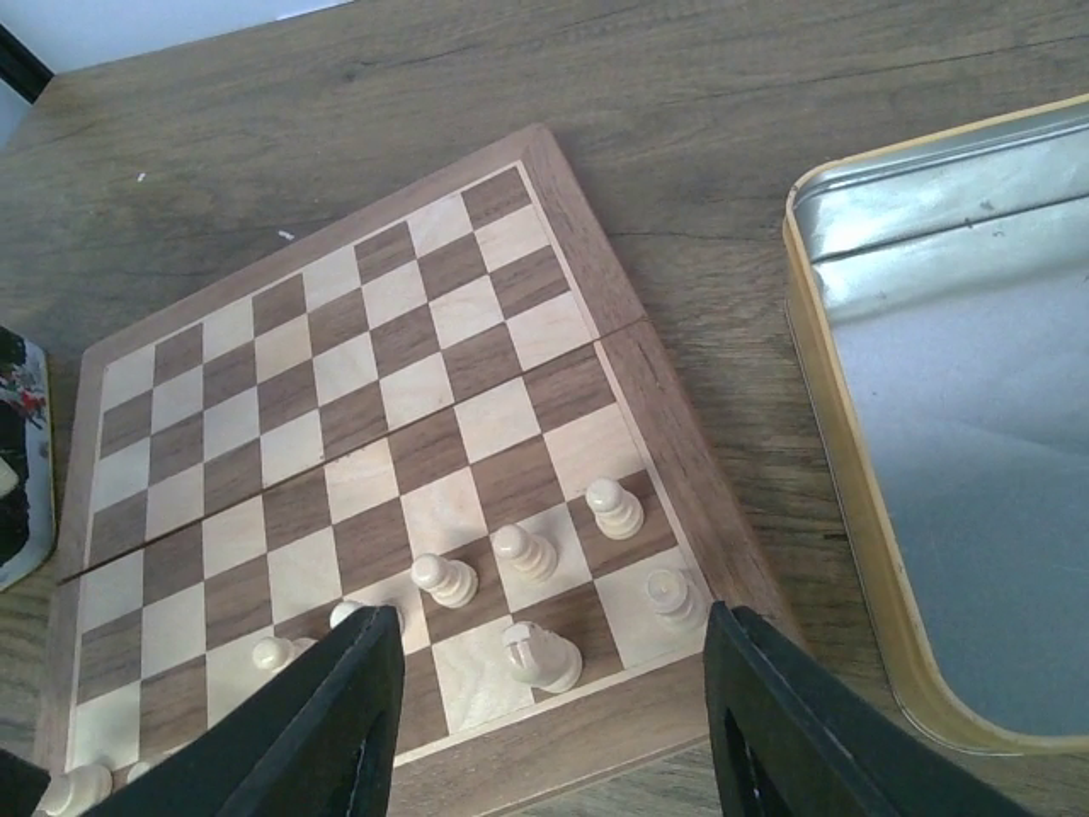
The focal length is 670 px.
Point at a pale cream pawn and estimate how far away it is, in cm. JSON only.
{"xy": [618, 511], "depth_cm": 21.1}
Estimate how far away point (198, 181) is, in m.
0.465
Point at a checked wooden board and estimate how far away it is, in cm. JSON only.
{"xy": [417, 382], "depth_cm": 28.3}
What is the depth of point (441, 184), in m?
0.340
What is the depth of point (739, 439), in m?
0.253
